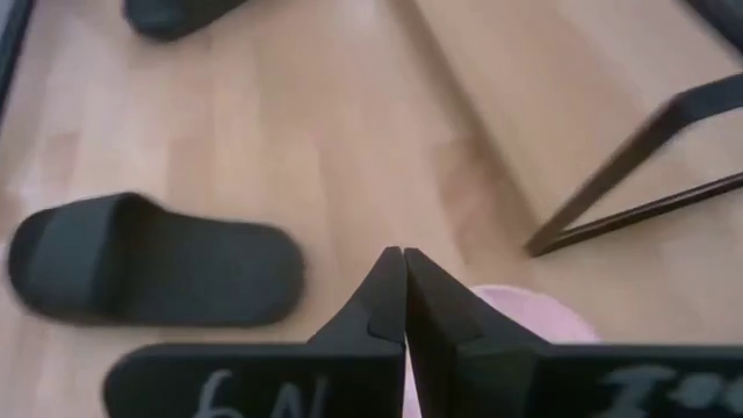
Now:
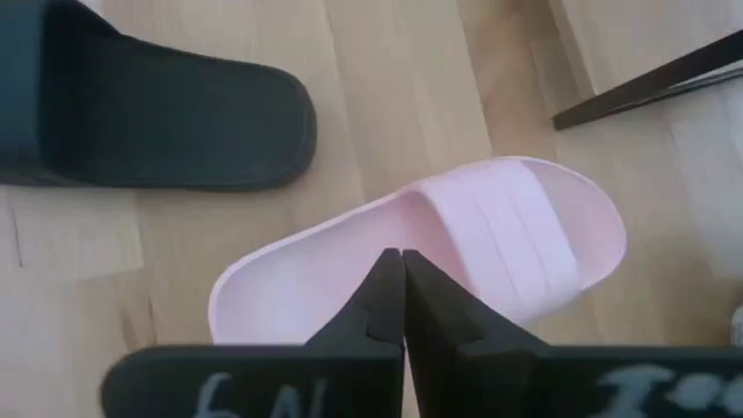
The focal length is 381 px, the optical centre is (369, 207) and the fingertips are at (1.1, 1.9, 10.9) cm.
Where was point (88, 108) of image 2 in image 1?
[136, 265]
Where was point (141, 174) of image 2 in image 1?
[167, 315]
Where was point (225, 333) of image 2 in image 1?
out of view
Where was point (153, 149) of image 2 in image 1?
[176, 294]
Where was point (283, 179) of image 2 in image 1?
[276, 316]
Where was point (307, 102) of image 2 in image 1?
[296, 251]
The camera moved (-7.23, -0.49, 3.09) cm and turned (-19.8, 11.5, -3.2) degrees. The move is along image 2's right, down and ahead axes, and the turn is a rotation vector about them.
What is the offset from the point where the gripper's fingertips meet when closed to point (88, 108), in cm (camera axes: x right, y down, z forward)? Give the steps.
In image 1: (136, 265)
Lens distortion: small
With the camera's turn undone = (136, 265) rotated by (19.8, -11.5, 3.2) degrees = (10, 112)
Parallax in x = 10 - 88 = -78 px
Pixels from centre = 10 - 369 = -359 px
Depth = (focal length * move right - pixels from centre * move ahead) / parallax = (381 * (-7.23) - (-359) * 3.09) / (-78) = (-2754.63 - (-1109.31)) / (-78) = -1645.32 / (-78) = 21.1 cm
Right of the camera ~ -15.8 cm
Down from the camera ~ -5.5 cm
From the fingertips = (right, down, depth) - fingertips = (-15.8, -5.5, 21.1) - (1.1, 1.9, 10.9) = (-16.9, -7.4, 10.2) cm
Between the fingers? no
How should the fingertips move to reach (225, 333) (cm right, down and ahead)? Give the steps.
In image 1: out of view, so can't triangulate
Depth by eye ~ 21.1 cm
Right of the camera = (x - centre x) * depth / focal length = (225 - 369) * 21.1 / 381 = -8.0 cm
Down from the camera = (y - centre y) * depth / focal length = (333 - 207) * 21.1 / 381 = 7.0 cm
From the fingertips = (right, down, depth) - fingertips = (-8.0, 7.0, 21.1) - (1.1, 1.9, 10.9) = (-9.1, 5.1, 10.2) cm
Between the fingers? no
